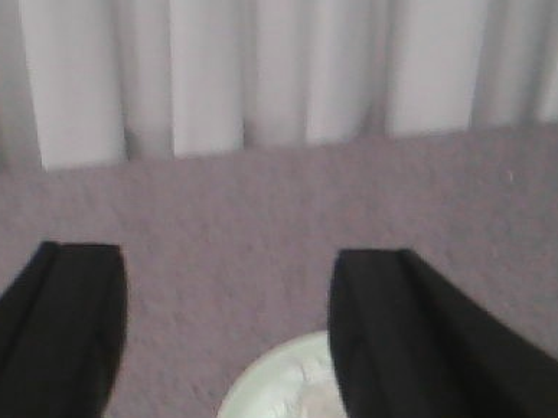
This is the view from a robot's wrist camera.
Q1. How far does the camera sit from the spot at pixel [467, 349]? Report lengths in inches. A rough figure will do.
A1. Approximately 3 in.

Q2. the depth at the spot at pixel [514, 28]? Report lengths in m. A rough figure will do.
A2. Approximately 0.73 m.

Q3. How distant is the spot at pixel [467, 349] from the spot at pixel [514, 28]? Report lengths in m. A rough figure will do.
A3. Approximately 0.71 m.

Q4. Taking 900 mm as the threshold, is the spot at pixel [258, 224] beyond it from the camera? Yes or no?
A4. No.

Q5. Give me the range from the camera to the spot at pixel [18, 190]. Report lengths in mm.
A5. Approximately 675 mm.

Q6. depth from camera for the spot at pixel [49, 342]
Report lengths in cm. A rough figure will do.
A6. Approximately 9 cm.

